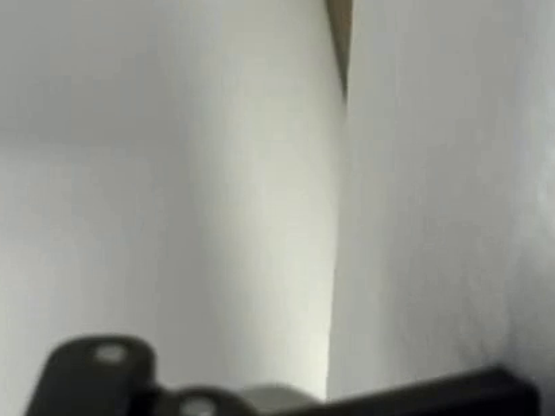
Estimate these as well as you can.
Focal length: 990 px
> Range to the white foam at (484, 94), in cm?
12.5 cm
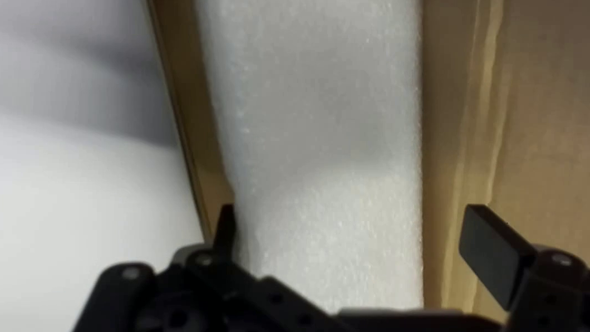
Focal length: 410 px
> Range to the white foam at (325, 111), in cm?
15.6 cm
